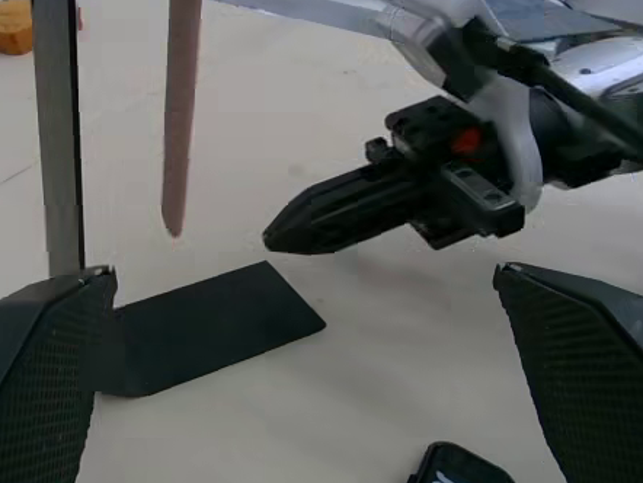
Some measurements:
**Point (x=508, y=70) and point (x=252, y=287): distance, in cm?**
15.4 centimetres.

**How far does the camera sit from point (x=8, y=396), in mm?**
60 millimetres.

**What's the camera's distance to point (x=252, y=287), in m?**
0.291 metres.

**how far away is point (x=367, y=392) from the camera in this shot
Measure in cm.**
25.3 centimetres.

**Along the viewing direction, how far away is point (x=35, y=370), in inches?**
2.6 inches.

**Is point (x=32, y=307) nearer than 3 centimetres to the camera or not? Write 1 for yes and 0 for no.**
0

